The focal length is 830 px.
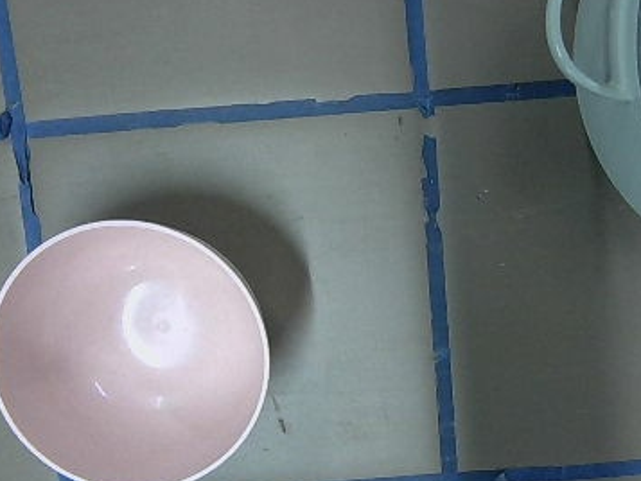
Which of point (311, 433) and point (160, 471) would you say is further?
point (311, 433)

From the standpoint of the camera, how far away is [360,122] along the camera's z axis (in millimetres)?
489

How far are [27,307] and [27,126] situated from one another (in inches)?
4.38

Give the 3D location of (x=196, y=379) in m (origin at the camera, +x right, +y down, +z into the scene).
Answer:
(-0.074, 0.083, 0.508)

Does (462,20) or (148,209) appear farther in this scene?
(148,209)

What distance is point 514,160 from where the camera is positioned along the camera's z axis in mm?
485

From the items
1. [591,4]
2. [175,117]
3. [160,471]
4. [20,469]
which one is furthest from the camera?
[20,469]

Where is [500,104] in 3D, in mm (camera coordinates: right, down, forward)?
(105, -80, 481)

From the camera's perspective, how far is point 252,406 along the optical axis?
1.479 ft

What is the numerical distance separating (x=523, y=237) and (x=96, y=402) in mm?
271

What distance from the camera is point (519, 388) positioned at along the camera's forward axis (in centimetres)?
50.7

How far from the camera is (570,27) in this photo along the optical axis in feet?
1.536

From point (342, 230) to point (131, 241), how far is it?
0.120 metres

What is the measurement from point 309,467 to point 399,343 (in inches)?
3.86

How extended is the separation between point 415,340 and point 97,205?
0.207 m

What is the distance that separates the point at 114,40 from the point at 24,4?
2.14 inches

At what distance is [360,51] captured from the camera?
1.583 feet

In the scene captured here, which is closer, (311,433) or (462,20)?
(462,20)

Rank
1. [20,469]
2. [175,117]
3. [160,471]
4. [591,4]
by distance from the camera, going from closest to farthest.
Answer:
[591,4], [160,471], [175,117], [20,469]

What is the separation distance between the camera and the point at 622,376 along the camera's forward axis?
19.70 inches

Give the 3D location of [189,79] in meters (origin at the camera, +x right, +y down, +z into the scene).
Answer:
(-0.076, -0.094, 0.494)

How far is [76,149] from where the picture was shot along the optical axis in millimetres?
506

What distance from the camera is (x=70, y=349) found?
1.647 ft
